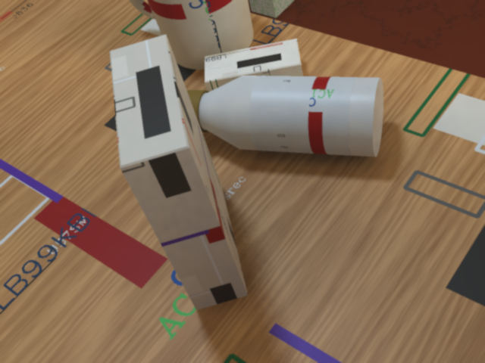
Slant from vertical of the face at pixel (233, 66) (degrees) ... 90
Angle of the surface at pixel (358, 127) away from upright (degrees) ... 30
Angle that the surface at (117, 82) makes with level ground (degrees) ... 1
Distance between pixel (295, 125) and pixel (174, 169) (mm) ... 138
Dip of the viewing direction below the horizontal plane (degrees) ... 48
